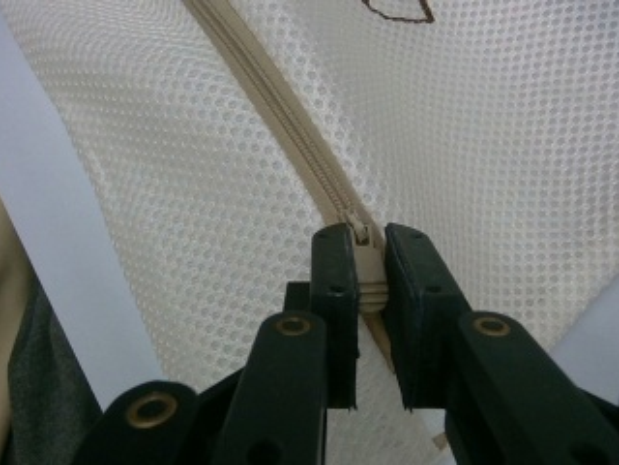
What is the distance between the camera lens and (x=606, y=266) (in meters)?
0.132

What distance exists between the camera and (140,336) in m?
0.156

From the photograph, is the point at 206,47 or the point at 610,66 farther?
the point at 610,66

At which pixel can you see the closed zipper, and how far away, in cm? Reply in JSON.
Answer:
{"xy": [279, 107], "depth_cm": 10.3}

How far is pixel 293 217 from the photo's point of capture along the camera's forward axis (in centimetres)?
9.7

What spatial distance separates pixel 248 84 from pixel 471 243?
8.0 centimetres

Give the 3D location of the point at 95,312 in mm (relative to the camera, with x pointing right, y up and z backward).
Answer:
(-79, -30, -159)

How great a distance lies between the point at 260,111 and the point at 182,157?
24mm

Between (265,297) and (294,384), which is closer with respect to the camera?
(294,384)

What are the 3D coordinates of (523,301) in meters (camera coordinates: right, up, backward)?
(0.064, -0.021, -0.123)

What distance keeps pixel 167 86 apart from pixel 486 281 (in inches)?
4.18

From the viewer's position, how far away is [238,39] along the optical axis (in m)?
0.111

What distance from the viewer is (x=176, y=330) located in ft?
0.370

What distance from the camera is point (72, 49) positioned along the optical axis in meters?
0.131

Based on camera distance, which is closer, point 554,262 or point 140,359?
point 554,262

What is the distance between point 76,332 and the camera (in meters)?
0.159

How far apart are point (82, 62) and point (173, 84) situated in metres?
0.040

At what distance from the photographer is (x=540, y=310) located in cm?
12.1
